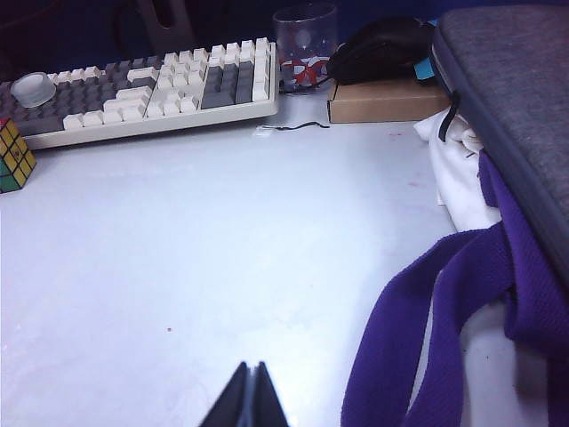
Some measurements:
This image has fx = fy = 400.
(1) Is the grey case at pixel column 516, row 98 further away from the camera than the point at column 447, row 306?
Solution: Yep.
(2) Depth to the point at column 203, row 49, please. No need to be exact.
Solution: Around 0.53 metres.
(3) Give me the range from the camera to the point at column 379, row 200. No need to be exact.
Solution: Around 0.34 metres.
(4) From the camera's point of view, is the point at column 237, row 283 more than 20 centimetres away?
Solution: Yep.
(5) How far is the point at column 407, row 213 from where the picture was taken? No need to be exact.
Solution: Around 0.33 metres.
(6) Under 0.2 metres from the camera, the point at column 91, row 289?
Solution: Nope.
